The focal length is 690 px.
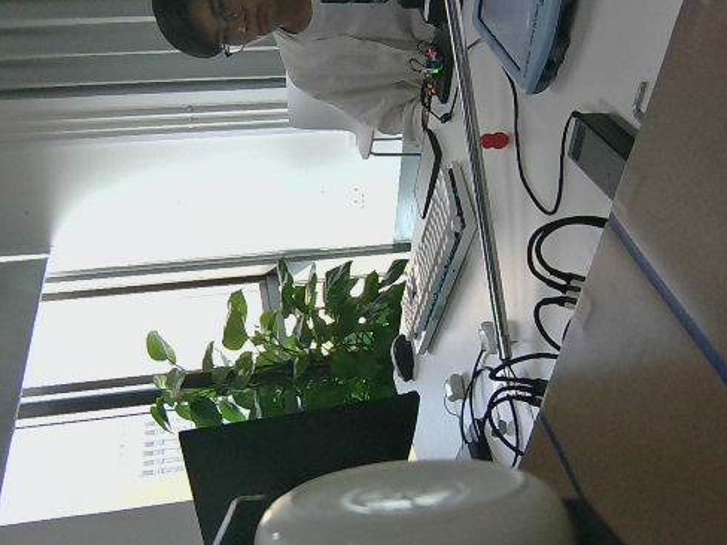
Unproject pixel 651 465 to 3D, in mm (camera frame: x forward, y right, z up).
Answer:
(514, 214, -143)

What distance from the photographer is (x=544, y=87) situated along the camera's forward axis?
0.766 m

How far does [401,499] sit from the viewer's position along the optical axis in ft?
0.431

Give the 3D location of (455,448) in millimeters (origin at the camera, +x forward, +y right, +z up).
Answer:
(1259, 167, -321)

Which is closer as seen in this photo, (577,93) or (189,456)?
(577,93)

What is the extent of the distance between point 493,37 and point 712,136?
481 mm

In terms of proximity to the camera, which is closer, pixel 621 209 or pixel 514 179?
pixel 621 209

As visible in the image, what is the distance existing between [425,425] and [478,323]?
447mm

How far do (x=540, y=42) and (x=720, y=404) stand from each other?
434 mm

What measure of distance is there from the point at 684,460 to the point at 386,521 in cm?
42.5

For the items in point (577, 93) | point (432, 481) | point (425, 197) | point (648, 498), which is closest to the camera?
point (432, 481)

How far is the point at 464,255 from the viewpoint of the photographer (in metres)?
1.108

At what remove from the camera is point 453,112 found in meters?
1.109

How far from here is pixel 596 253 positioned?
0.565 meters

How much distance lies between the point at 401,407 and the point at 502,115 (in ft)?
1.349

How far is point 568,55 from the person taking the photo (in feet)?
2.396

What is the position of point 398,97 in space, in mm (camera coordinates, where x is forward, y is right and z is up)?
(1569, 79, 395)

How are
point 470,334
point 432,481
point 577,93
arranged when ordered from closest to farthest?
point 432,481 → point 577,93 → point 470,334

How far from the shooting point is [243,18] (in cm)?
134.0

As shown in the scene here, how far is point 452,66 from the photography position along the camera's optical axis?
3.574 ft

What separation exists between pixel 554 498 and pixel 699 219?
0.361m

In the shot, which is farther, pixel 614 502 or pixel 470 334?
pixel 470 334

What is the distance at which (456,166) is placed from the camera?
1100mm
